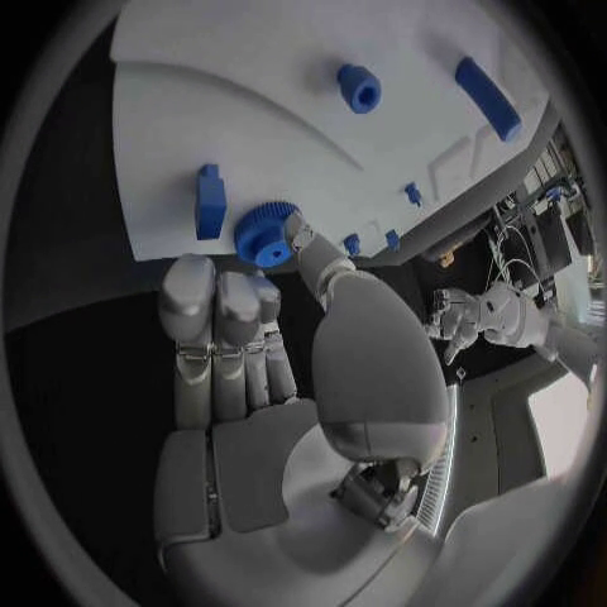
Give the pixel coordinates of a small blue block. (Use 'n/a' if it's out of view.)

(210, 201)

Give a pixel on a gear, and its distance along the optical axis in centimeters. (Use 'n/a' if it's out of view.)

(267, 235), 12 centimeters

